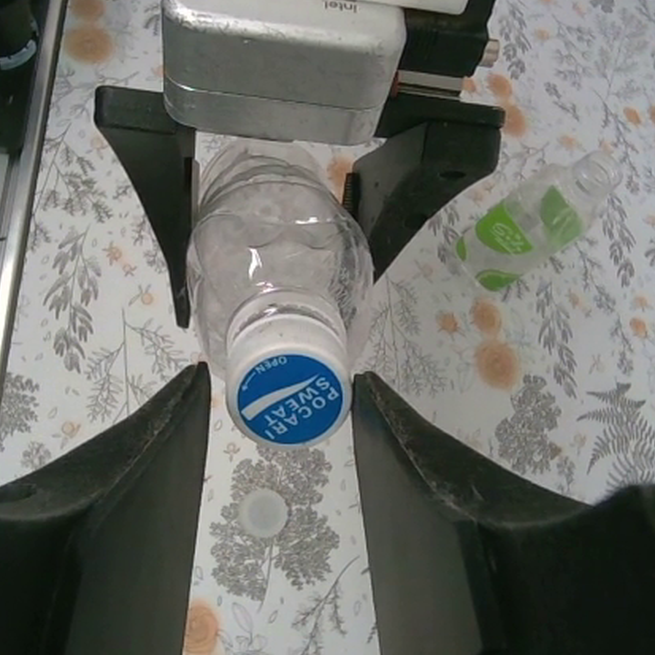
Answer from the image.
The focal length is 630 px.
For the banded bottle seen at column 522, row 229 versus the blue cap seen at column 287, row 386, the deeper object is the banded bottle.
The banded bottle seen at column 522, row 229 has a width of 5.8 cm.
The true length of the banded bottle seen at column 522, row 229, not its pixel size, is 13.6 cm.
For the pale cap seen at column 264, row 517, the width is 3.4 cm.
